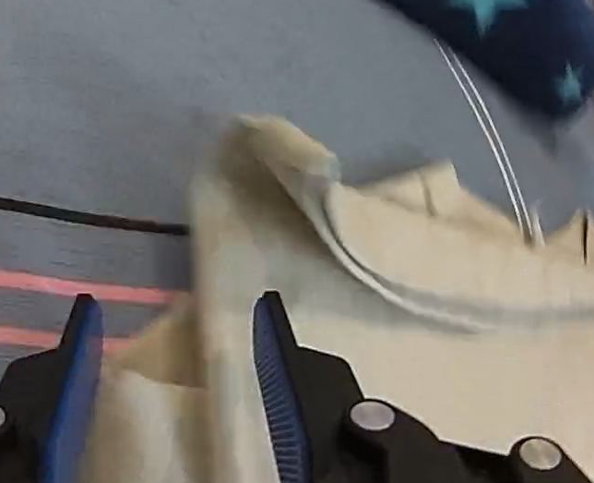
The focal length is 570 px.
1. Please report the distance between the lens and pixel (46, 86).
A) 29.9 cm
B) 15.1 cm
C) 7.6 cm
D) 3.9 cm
B) 15.1 cm
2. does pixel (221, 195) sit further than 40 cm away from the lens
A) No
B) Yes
A) No
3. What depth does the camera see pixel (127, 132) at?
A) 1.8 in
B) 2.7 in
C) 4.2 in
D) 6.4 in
D) 6.4 in
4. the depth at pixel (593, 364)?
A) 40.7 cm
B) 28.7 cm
B) 28.7 cm
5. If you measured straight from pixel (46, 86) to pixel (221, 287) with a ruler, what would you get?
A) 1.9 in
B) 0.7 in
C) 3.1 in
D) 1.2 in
C) 3.1 in
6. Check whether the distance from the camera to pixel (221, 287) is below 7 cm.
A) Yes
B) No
B) No
